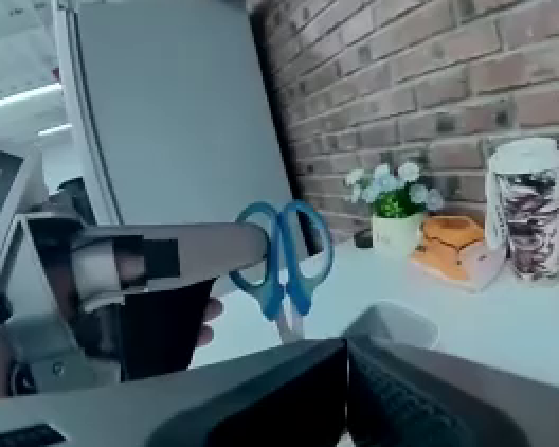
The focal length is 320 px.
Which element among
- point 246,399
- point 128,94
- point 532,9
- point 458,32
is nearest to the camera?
point 246,399

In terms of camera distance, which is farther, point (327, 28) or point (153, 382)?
point (327, 28)

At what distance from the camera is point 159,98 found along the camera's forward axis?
80.9 centimetres

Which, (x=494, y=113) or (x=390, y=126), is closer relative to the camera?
(x=494, y=113)

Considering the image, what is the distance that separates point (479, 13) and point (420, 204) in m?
0.32

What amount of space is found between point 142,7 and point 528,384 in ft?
3.36

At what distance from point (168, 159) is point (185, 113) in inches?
5.22

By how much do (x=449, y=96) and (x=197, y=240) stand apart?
18.17 inches

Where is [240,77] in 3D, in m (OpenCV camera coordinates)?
(-0.126, -0.420, 0.886)

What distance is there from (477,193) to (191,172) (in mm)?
701

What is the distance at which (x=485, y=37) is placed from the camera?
342 millimetres

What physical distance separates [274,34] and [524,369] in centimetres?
100.4

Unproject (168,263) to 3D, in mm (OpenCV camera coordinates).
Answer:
(-58, 21, 170)

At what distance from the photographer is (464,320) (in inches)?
13.46

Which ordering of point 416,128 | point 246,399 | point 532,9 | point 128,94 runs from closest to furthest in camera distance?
point 246,399 → point 532,9 → point 416,128 → point 128,94

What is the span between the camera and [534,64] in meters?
0.30

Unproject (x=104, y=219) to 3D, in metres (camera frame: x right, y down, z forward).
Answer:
(-0.445, -0.003, 0.801)

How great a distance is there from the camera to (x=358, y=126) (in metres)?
0.68

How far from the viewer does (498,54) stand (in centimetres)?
33.6

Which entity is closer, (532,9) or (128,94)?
(532,9)

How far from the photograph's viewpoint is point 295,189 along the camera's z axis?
1118 millimetres

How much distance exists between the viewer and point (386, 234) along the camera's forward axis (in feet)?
1.83

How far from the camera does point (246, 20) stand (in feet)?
2.84
